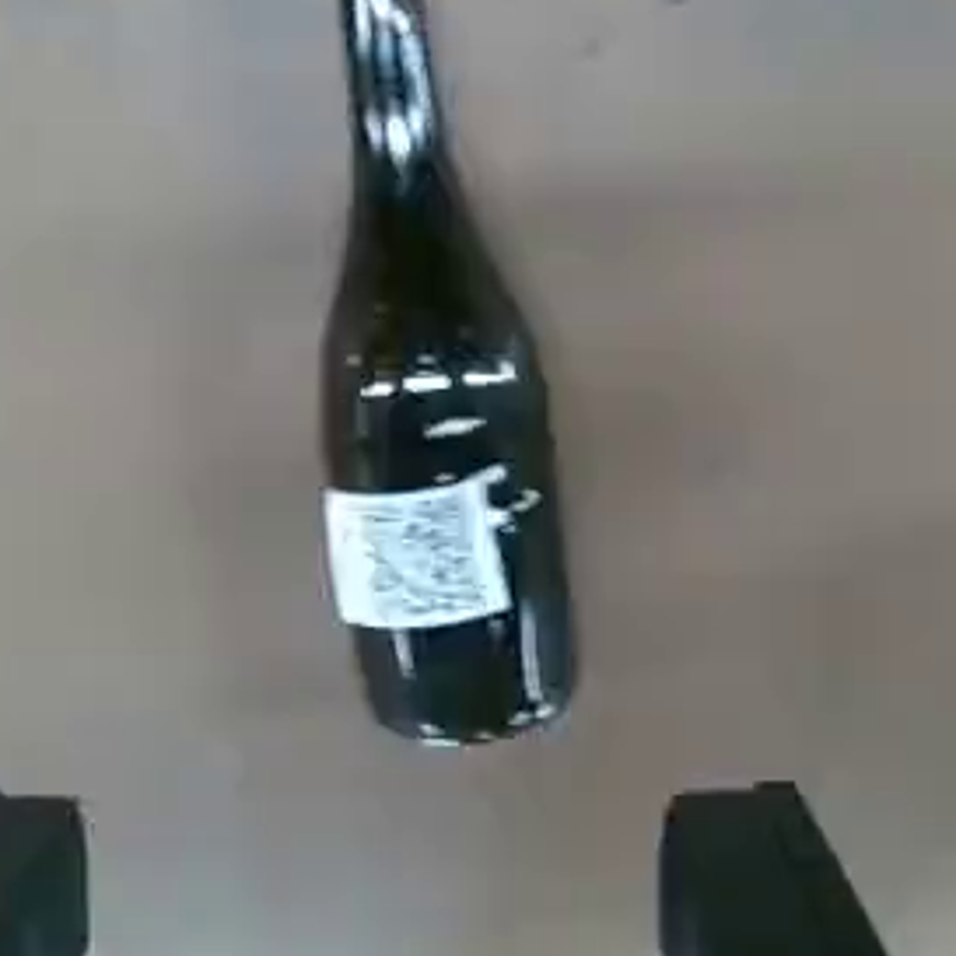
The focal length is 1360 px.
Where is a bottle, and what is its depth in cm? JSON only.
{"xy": [432, 425], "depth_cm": 47.2}
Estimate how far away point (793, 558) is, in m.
0.569
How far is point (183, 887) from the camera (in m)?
0.601
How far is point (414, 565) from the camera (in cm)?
47.7
